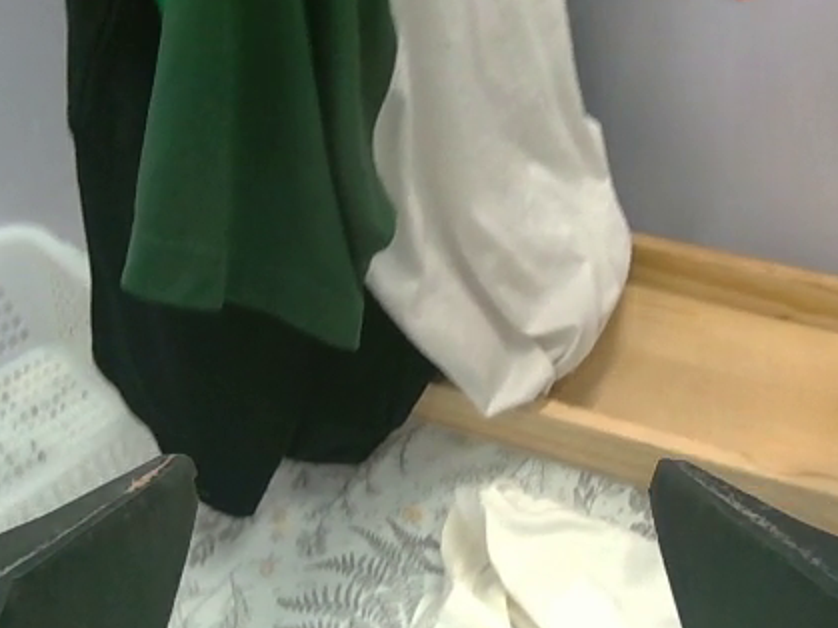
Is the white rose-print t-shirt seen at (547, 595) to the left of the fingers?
No.
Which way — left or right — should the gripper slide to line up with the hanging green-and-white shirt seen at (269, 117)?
Left.
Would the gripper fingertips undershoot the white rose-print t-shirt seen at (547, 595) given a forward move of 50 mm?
Yes.
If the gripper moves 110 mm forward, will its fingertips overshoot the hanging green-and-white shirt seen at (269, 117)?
No.
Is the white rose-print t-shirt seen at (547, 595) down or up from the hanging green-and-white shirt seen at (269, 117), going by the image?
Down.
